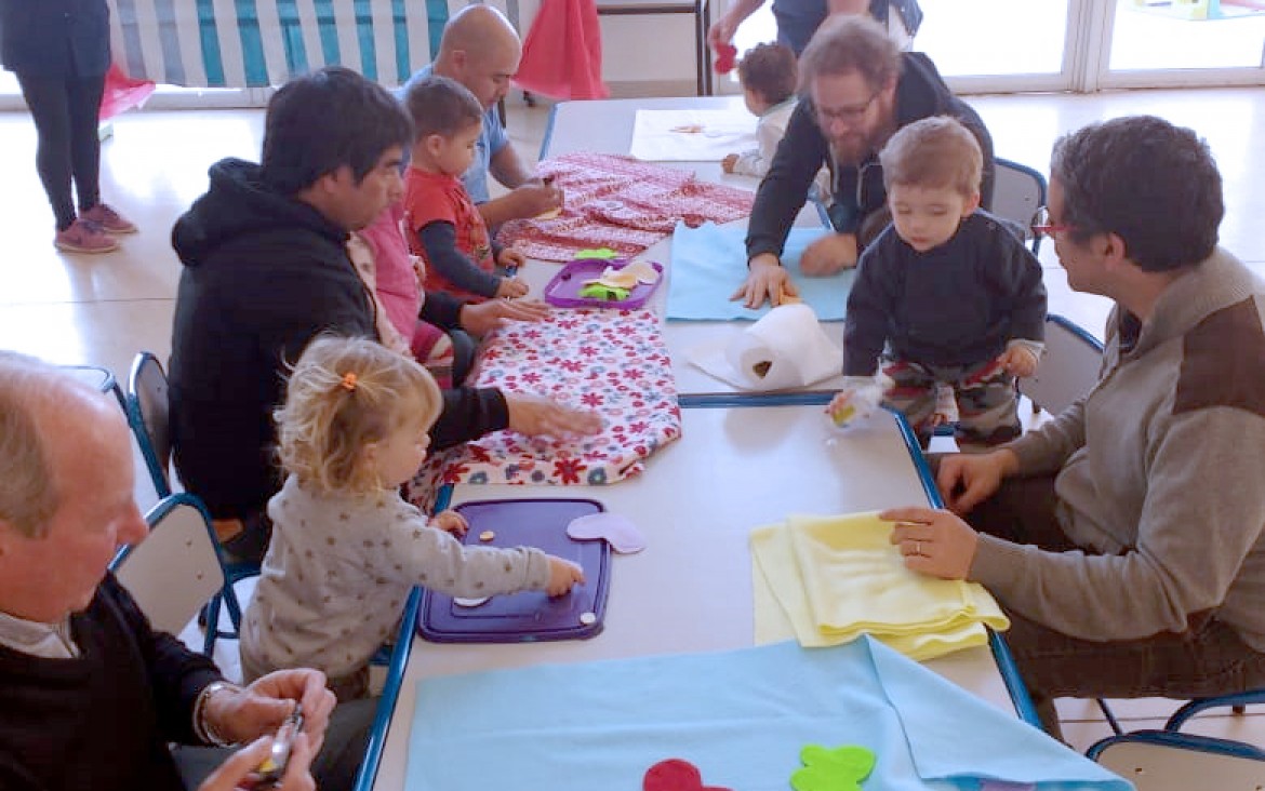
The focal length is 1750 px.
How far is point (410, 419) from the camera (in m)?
2.492
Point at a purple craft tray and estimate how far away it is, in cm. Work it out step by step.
Pixel: (527, 603)
Edges: (428, 639), (602, 509)
Size in the image = sqrt((602 - 428)^2 + (639 - 509)^2) = 217 px
Physical size: about 31.2 cm
Distance from the camera = focal length * physical size / size in the image = 1750 * 31.2 / 217 = 251.6 cm
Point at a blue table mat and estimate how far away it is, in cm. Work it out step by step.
Pixel: (728, 271)
Edges: (671, 269), (851, 283)
Size in the image = sqrt((851 - 671)^2 + (283 - 269)^2) = 181 px
Physical size: about 36.8 cm
Distance from the camera = focal length * physical size / size in the image = 1750 * 36.8 / 181 = 355.8 cm
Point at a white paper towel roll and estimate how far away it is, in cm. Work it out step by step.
Pixel: (774, 352)
Edges: (694, 364), (838, 346)
Size in the image = sqrt((838 - 694)^2 + (364 - 346)^2) = 145 px
Physical size: about 25.4 cm
Distance from the camera = focal length * physical size / size in the image = 1750 * 25.4 / 145 = 306.6 cm
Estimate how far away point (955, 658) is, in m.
2.392
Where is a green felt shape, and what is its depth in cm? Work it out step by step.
Pixel: (833, 768)
Edges: (790, 776), (873, 762)
Size in the image = sqrt((873 - 790)^2 + (776 - 762)^2) = 84 px
Physical size: about 10.6 cm
Distance from the camera = focal length * physical size / size in the image = 1750 * 10.6 / 84 = 220.8 cm
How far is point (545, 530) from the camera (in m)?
2.671
